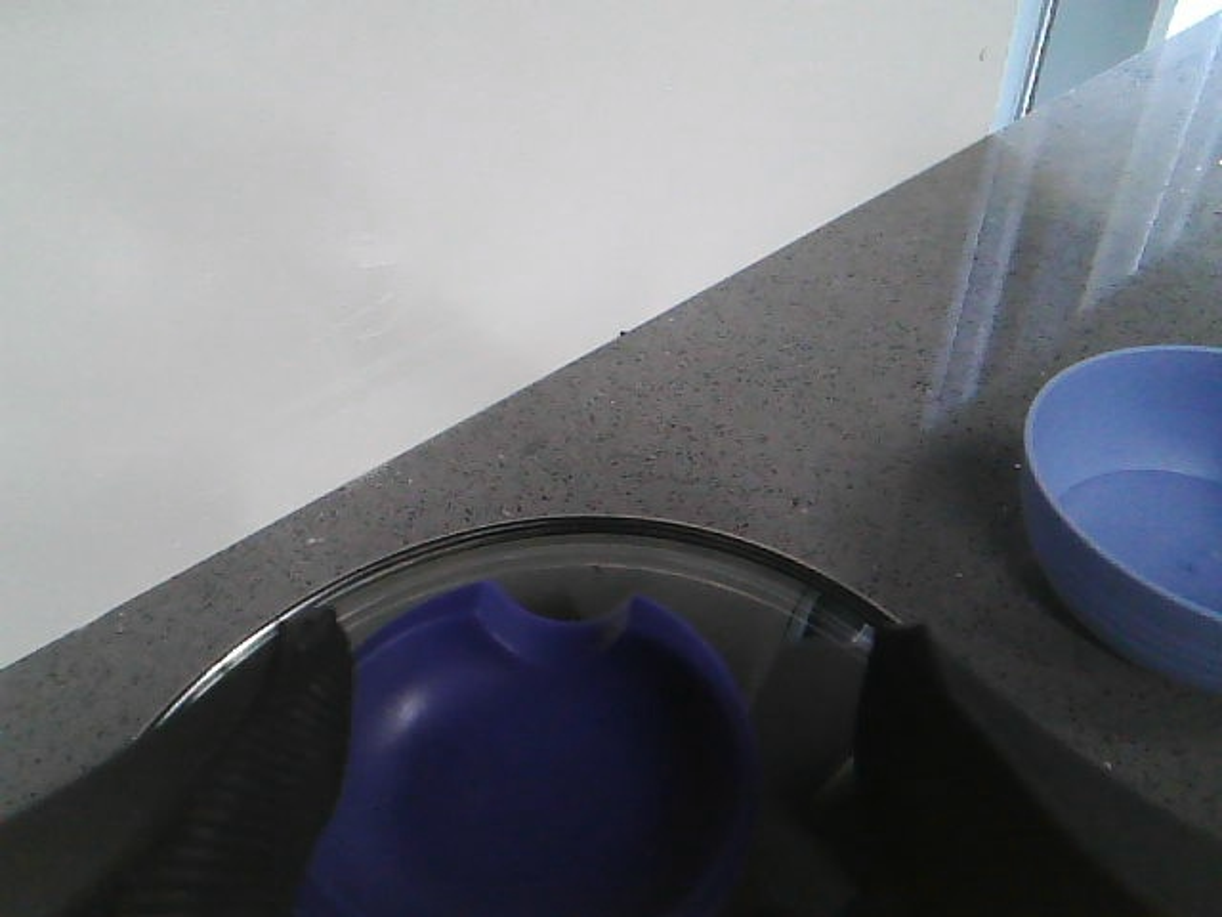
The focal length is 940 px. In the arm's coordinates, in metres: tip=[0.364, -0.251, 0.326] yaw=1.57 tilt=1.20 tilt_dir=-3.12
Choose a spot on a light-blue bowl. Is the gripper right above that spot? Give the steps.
Light-blue bowl: pixel (1121, 472)
Spot straight below the gripper: (613, 759)
Gap right in the image ≈ 0.213 m
Gap up in the image ≈ 0.223 m
Image right, in the arm's axes = (cos(yaw), sin(yaw)) = (cos(1.57), sin(1.57)) = (0.001, 1.000)
Image up, in the arm's axes = (-sin(yaw), cos(yaw)) = (-1.000, 0.001)
Move = gap right × image right + gap up × image up = 0.213 × (0.001, 1.000) + 0.223 × (-1.000, 0.001) = (-0.223, 0.213) m
New position = tip + move = (0.364, -0.251) + (-0.223, 0.213) = (0.141, -0.038) m
Distance to move = √((-0.223)² + 0.213²) = 0.308 m
Lined up (within 0.02 m)? 0.308 ≥ 0.02, so no
